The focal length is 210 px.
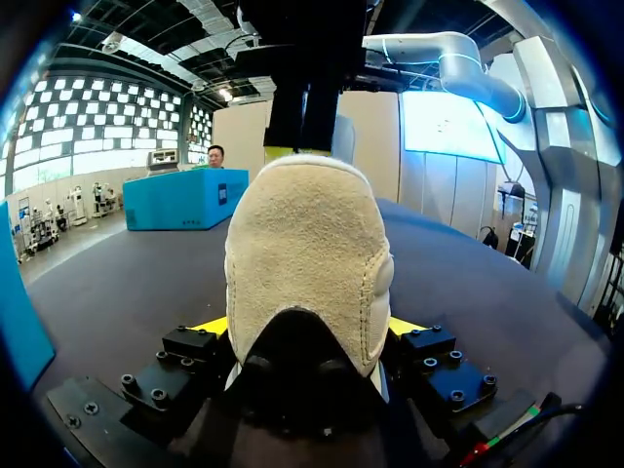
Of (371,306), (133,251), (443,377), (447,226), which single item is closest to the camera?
(443,377)

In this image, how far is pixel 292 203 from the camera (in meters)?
0.079

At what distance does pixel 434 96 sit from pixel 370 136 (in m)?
0.865

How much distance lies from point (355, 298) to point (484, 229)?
2.892 m

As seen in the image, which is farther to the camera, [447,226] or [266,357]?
[447,226]

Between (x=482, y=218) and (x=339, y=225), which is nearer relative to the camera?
(x=339, y=225)

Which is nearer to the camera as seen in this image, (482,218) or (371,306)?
(371,306)

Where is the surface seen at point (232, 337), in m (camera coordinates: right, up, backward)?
(-0.036, -0.046, -0.083)

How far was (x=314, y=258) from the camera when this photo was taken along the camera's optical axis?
7.8 centimetres

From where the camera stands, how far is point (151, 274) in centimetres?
21.9

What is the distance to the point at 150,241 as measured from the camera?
34.9cm

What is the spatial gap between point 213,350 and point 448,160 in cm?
269.1

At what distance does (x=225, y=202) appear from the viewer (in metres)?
0.529

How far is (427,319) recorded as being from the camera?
0.512 ft

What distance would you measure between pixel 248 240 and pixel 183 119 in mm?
7131

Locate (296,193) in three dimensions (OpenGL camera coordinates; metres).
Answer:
(-0.005, 0.017, -0.078)

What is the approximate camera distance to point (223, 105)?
17.268 ft

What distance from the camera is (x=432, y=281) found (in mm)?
221

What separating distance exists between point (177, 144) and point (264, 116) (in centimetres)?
450.1

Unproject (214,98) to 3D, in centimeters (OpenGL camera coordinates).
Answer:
(-308.0, 447.9, -494.9)

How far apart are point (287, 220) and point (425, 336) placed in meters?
0.085

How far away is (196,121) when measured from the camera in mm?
5040

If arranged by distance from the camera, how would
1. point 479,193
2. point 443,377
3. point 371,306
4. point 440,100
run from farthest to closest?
point 479,193, point 440,100, point 371,306, point 443,377
